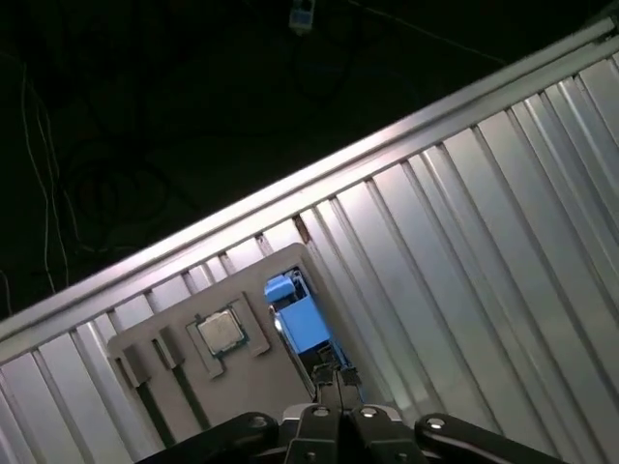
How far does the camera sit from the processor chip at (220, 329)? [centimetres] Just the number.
34.4
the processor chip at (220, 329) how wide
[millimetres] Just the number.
33
